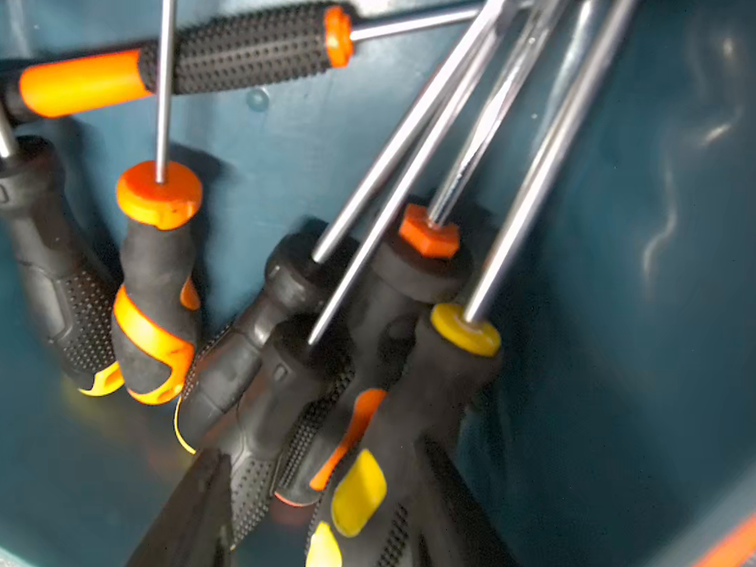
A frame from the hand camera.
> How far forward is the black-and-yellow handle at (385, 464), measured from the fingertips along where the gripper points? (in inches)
About 0.3in.
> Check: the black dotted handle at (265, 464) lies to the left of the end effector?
Yes.
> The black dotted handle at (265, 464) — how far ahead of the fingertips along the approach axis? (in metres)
About 0.018m.
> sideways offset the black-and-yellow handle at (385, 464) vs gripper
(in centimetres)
1.5cm right.
